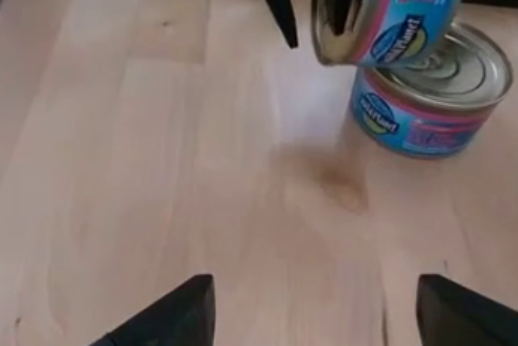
Input: how far is the tilted tin located at (389, 8) away from the gripper tips
Answer in cm.
Output: 14.5 centimetres
